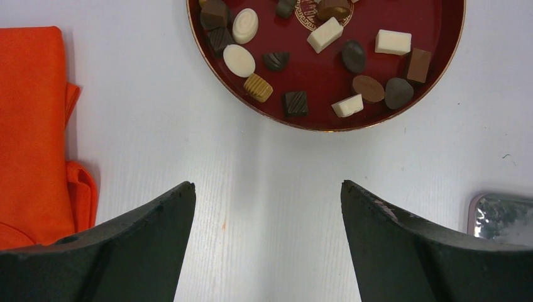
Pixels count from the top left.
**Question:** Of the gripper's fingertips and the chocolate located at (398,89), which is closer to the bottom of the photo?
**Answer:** the gripper's fingertips

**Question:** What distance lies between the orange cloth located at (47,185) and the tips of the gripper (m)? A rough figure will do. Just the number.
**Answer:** 0.26

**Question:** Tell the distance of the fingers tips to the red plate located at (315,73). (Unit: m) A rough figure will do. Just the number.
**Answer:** 0.20

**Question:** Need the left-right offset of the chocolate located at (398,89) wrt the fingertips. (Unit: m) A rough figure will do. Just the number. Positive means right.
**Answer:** +0.14

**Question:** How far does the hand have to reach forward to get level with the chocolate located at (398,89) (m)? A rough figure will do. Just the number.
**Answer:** 0.15

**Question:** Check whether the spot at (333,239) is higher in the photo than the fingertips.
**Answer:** no

